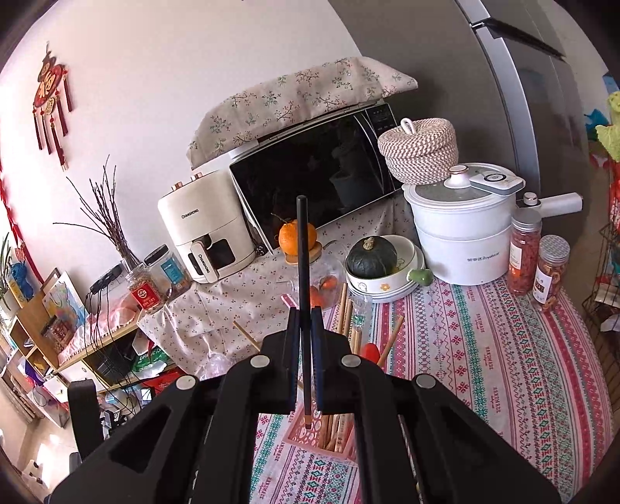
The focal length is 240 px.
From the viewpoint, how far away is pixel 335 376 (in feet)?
0.242

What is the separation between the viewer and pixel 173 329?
2.175 feet

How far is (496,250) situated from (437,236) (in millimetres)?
114

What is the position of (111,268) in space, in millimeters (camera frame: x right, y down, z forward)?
(-879, 56, 818)

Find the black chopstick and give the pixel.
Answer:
(302,271)

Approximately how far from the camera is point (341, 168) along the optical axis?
569 millimetres

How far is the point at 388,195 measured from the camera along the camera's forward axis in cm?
67.0

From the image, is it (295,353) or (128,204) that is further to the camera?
(128,204)

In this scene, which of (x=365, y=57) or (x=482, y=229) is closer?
(x=482, y=229)

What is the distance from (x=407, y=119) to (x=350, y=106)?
163mm

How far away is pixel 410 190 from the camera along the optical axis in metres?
0.420

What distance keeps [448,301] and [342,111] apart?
494mm

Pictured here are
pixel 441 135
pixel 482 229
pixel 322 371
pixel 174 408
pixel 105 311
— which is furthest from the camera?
pixel 105 311

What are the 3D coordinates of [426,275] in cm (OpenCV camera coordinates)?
(20.7, 3.2, 37.5)

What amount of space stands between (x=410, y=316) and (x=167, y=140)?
3.080 ft

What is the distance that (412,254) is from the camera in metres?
0.434

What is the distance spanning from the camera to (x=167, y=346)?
0.684 meters

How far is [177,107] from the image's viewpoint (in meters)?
0.664
